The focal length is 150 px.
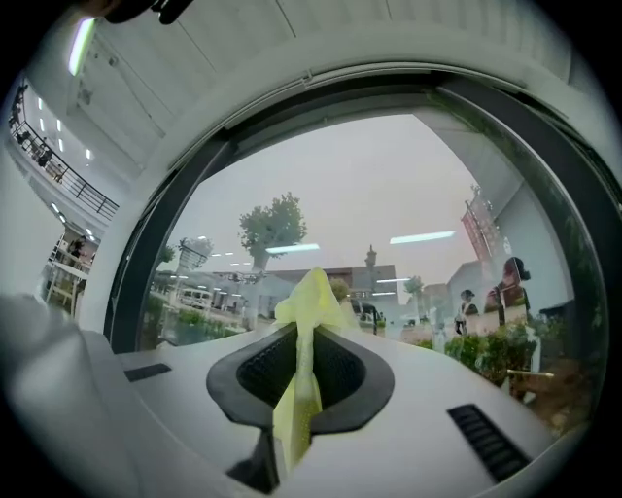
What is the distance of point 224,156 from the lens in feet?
3.127

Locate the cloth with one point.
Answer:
(304, 309)

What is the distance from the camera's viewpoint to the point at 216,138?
0.872 meters

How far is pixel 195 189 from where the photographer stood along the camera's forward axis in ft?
2.478

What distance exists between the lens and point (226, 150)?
97.0cm

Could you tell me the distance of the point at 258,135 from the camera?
990mm

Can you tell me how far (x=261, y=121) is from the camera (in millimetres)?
891
